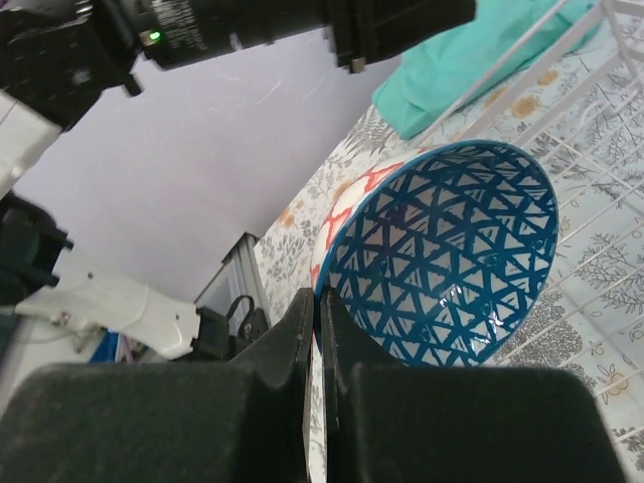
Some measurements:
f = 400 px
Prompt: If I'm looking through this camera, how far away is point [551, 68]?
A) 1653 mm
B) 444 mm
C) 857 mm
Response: B

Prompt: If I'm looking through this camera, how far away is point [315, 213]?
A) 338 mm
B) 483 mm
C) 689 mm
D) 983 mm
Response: C

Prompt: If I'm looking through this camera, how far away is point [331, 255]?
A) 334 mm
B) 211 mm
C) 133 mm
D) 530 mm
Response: C

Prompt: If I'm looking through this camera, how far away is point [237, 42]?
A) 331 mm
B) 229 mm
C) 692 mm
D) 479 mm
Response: B

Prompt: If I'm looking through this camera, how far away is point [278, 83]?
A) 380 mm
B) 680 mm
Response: B

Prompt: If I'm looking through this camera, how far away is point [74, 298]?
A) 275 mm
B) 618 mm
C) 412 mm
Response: C

